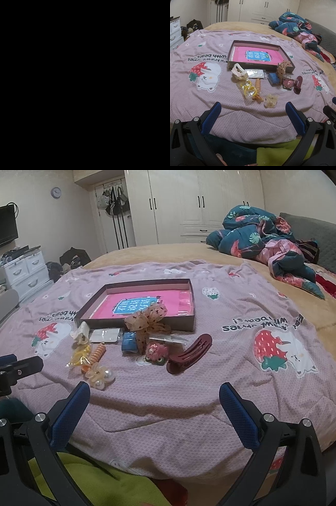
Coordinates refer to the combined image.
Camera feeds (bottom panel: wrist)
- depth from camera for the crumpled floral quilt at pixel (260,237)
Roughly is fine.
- 80 cm
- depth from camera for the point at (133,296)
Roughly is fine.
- 50 cm
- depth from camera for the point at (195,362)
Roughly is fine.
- 27 cm
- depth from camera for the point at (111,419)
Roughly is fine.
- 20 cm
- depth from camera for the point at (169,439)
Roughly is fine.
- 18 cm
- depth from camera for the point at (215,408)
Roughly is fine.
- 20 cm
